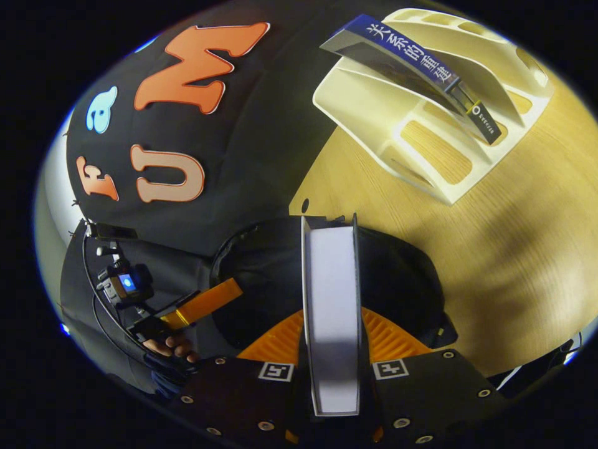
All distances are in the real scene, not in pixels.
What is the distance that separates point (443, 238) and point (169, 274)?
100.8 cm

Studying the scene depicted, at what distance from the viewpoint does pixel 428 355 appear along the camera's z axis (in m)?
0.055

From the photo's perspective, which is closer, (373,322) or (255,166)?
(373,322)

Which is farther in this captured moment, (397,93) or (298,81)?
(298,81)

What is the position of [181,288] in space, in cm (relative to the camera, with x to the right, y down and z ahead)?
(-54.5, 31.5, 75.6)

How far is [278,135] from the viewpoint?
1.882 ft

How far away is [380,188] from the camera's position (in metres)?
0.357

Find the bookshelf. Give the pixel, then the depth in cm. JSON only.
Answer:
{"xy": [436, 137], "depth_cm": 23.4}

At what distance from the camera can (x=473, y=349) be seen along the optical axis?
11.8 centimetres

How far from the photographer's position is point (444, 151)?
0.724 ft

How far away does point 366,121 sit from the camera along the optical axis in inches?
11.60

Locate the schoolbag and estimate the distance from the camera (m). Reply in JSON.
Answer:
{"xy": [400, 280], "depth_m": 0.225}

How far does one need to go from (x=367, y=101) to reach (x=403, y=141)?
0.107 metres

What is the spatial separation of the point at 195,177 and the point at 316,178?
17.18 inches

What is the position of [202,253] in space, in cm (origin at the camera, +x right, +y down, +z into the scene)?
(-59.2, 19.0, 110.6)

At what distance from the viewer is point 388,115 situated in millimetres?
292

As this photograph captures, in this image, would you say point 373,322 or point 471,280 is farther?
point 471,280

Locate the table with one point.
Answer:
(518,237)

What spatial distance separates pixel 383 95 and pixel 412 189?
0.200 meters

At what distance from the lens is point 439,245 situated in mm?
216
